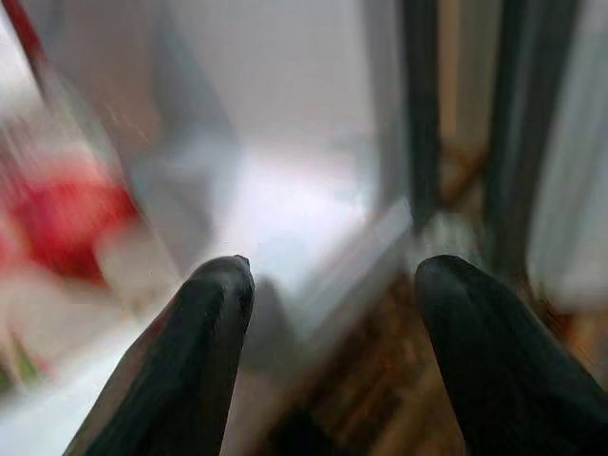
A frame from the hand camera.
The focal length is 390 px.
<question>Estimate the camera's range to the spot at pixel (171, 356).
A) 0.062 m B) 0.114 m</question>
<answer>A</answer>
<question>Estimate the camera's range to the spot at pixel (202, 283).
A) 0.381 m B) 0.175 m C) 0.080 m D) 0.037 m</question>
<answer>C</answer>
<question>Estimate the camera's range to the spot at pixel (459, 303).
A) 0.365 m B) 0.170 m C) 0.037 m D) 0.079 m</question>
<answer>D</answer>
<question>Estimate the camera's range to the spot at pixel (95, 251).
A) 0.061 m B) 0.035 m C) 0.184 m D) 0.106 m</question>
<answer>D</answer>
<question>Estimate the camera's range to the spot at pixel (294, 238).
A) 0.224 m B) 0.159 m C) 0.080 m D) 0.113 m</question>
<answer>B</answer>
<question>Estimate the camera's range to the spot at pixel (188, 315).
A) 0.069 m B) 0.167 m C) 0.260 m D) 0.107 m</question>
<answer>A</answer>
